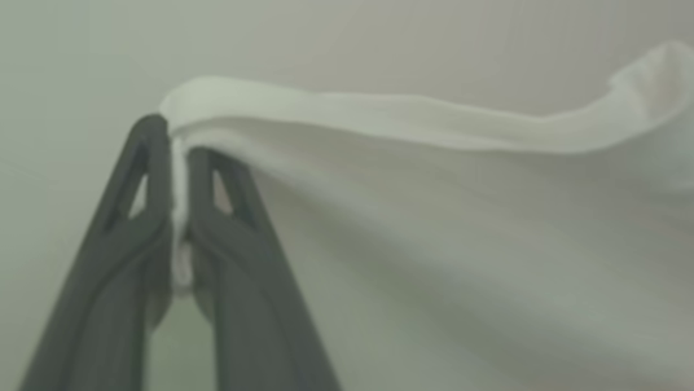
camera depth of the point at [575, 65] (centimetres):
26.1
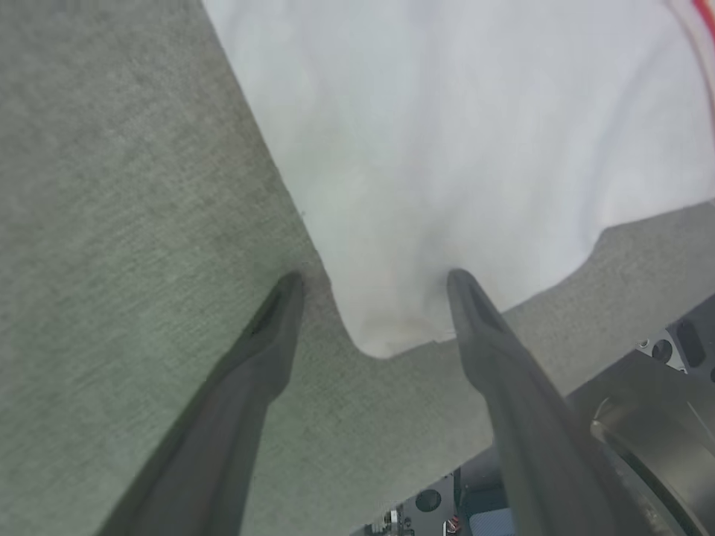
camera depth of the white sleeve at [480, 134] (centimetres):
9.5
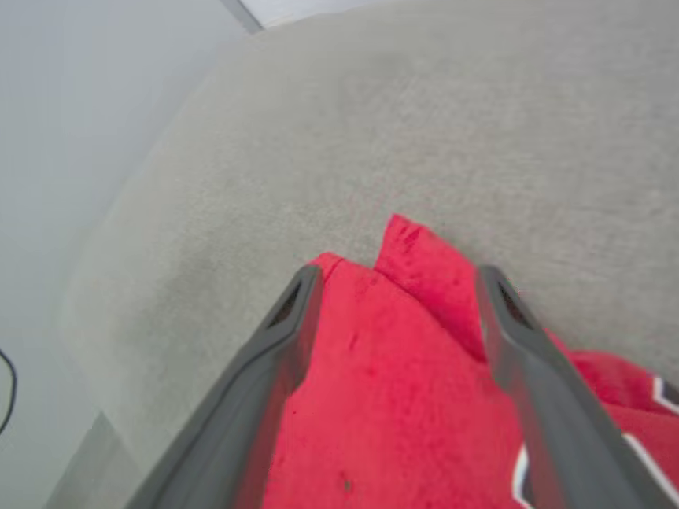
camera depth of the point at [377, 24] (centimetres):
39.6
